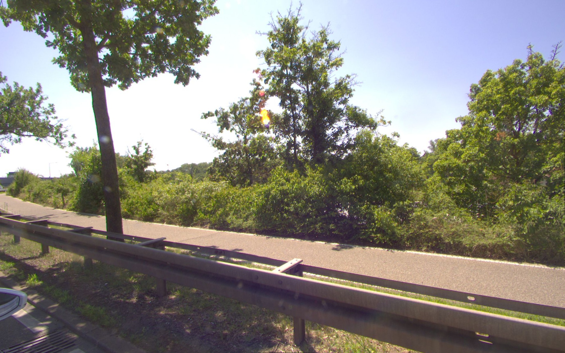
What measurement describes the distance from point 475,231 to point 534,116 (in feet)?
12.8

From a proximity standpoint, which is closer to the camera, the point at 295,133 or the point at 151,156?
the point at 295,133

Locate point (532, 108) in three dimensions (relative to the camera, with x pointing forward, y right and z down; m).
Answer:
(6.18, 5.35, -1.52)

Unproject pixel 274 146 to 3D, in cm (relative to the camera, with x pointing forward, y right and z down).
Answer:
(1014, -31, -120)

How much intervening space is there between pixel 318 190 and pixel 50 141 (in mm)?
12442

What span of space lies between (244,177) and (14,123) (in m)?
10.8

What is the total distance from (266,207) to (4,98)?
41.2 ft

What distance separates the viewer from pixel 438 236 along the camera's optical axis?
516cm

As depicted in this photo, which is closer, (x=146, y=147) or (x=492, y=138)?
(x=492, y=138)

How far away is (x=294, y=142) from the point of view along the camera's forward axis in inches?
384

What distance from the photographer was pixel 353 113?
24.3 ft

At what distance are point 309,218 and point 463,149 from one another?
4300 mm

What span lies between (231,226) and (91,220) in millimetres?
6279

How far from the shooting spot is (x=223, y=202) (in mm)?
8521

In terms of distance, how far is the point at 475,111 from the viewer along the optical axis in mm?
7140

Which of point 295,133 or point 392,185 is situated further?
point 295,133

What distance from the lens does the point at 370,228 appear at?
586cm

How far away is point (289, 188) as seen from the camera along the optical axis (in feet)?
23.2

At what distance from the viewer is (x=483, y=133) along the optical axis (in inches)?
262

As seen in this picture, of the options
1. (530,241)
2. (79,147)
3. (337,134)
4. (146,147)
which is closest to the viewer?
(530,241)

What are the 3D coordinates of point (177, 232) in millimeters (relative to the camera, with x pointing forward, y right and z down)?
(7845, -2857, 1332)

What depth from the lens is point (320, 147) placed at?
8.61 metres

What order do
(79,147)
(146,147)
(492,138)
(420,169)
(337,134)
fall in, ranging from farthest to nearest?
(146,147) → (79,147) → (337,134) → (492,138) → (420,169)
